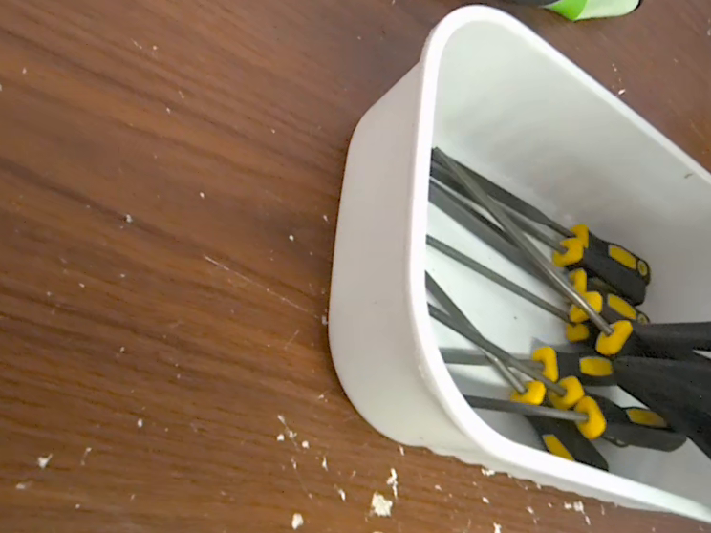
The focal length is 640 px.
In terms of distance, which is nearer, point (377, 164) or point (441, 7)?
point (377, 164)

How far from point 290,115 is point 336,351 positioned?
0.312ft

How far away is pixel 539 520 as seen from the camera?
0.305 metres

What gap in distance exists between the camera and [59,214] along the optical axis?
0.653 feet

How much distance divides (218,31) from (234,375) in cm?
12.9

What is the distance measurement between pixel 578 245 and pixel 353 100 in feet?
0.462

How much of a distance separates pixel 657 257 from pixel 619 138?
95 millimetres

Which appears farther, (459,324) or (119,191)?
(459,324)

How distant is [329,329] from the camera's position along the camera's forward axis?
25.0cm

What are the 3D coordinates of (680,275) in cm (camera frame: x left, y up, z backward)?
(-17.9, -0.5, -37.5)

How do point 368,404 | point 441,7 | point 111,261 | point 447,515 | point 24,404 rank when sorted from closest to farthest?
point 24,404 → point 111,261 → point 368,404 → point 447,515 → point 441,7

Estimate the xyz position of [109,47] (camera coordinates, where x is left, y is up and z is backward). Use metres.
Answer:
(0.089, 0.073, -0.224)

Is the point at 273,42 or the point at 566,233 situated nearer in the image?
the point at 273,42

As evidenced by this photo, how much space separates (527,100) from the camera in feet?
0.969

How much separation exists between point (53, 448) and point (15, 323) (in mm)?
36

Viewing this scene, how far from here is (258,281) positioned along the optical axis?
0.239 meters

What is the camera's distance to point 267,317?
0.238 meters

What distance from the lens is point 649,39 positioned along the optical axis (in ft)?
1.657

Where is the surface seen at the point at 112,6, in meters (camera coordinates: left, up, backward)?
(0.089, 0.088, -0.228)

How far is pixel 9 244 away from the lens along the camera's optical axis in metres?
0.187

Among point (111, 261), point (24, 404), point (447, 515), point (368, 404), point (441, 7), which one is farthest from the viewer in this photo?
point (441, 7)

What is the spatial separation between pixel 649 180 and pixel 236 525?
0.853 ft

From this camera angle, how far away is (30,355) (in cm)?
18.4
